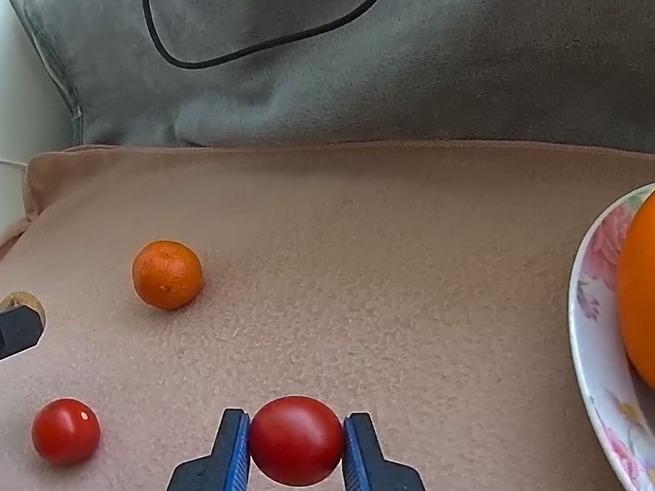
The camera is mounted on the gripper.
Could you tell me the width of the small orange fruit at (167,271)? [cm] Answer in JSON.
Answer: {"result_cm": 4}
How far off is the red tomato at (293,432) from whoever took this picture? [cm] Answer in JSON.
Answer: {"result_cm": 11}
